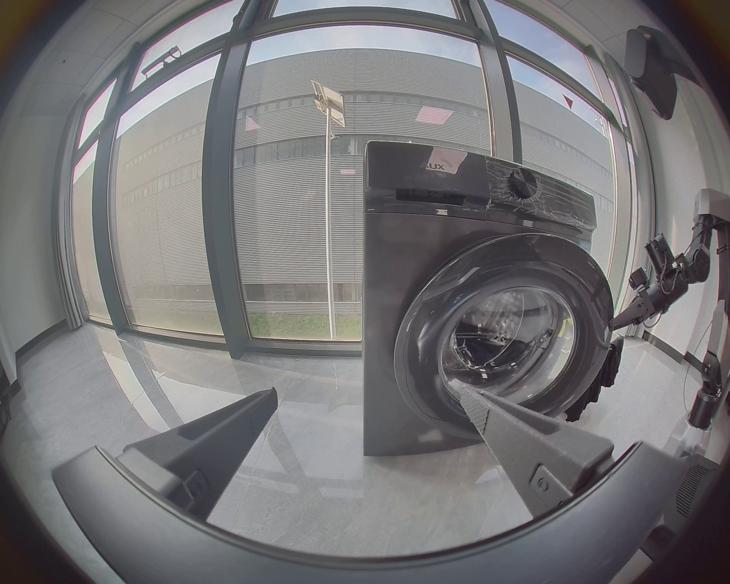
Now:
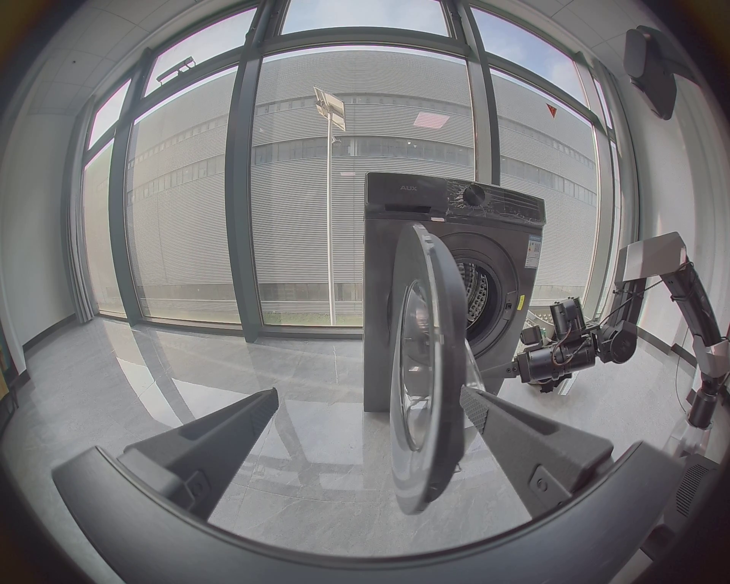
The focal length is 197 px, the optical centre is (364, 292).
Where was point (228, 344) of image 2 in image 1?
[213, 359]
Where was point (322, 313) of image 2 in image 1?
[317, 326]
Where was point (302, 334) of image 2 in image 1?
[294, 349]
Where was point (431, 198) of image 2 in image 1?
[465, 183]
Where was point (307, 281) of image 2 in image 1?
[302, 289]
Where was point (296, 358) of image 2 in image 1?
[286, 380]
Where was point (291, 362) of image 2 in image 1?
[280, 385]
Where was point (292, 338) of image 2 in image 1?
[283, 354]
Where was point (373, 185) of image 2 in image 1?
[380, 163]
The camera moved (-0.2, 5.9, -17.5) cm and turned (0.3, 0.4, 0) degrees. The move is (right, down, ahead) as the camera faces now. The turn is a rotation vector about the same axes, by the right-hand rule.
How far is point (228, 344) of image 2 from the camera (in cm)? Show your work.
In image 1: (213, 359)
Lens distortion: too large to triangulate
Depth: about 112.1 cm
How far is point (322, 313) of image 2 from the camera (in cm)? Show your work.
In image 1: (317, 326)
Lens distortion: small
Corrected for the turn = (317, 326) rotated by (-0.3, -0.4, 0) degrees = (316, 327)
Shift in y = 327 - 313 = 14 px
Pixels from centre = 327 - 292 = 35 px
Depth = (focal length * move down - pixels from centre * move ahead) / shift = (197 * 5.9 - 35 * (-17.5)) / 14 = (1162.3 - (-612.5)) / 14 = 1774.8 / 14 = 126.8 cm
